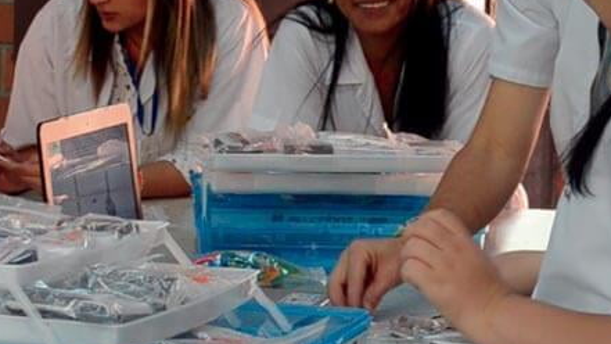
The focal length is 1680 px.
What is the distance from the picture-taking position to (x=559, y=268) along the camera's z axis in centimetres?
180

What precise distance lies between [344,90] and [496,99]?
913 mm

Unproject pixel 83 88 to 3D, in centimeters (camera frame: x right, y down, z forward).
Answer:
(-45, -17, 340)

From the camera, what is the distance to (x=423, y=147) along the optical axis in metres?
2.41

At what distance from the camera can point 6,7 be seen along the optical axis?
4.00 m

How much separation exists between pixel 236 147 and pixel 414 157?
0.26m

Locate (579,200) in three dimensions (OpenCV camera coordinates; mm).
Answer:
(286, 30, 1750)

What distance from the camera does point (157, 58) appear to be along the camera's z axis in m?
3.30

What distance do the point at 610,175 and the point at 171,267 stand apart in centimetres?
47

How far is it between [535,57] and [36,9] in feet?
6.32

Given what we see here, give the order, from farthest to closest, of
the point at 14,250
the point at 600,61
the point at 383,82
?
the point at 383,82, the point at 600,61, the point at 14,250

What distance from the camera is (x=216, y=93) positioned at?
335cm

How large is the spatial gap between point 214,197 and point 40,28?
4.05 feet

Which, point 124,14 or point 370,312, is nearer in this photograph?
point 370,312

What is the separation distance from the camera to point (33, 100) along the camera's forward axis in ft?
11.4

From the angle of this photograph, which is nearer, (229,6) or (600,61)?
(600,61)

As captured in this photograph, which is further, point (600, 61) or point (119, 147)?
point (119, 147)

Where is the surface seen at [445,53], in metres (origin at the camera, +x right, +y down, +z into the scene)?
(0.26, -0.22, 3.12)

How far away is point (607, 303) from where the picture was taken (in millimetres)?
1738

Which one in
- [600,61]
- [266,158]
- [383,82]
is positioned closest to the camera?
[600,61]

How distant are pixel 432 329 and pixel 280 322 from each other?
38 cm

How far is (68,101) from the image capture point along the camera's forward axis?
11.2 feet

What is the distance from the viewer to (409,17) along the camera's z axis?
123 inches
